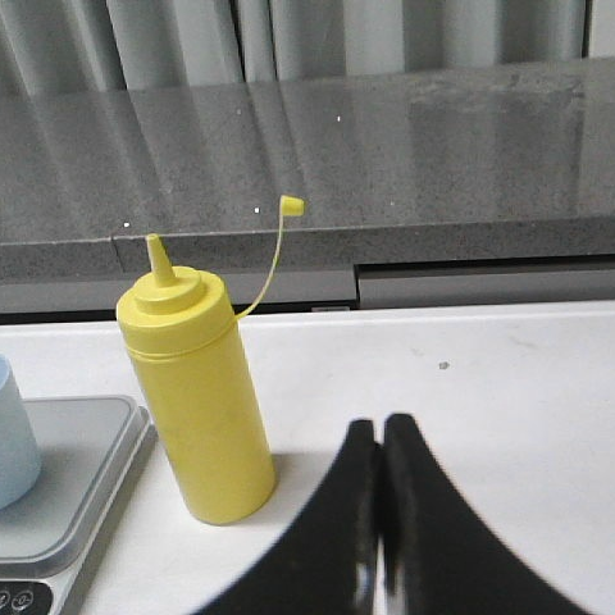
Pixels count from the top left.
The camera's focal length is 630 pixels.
Moving the cup which way, right or left, would make it less off-centre in the picture?
Answer: right
Bucketing x into two bins where bin 0 is the left half, which does the cup fall in, column 1 or column 0?
Answer: column 0
